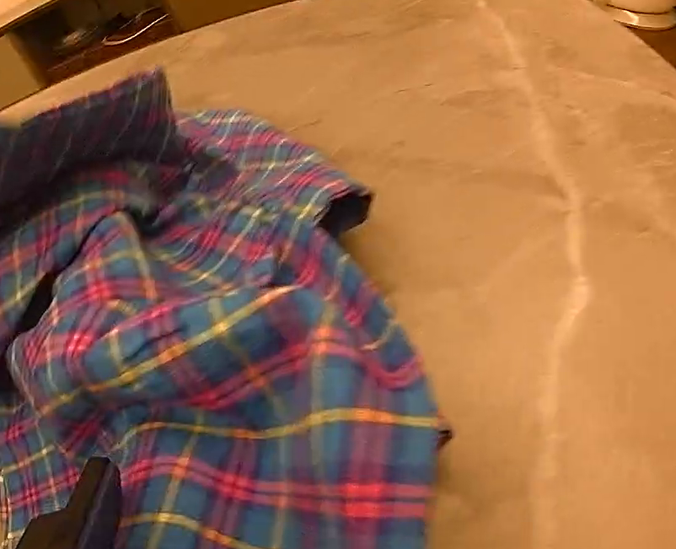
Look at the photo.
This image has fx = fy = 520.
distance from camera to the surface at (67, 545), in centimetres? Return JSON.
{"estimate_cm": 7.0}
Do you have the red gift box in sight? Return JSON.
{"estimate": false}
